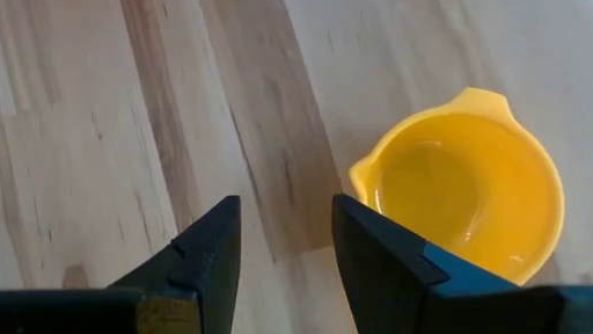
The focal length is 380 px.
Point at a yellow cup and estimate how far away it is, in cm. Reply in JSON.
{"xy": [458, 175], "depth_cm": 17.7}
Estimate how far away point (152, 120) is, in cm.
20.4
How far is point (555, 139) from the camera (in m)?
0.173
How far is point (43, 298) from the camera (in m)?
0.034
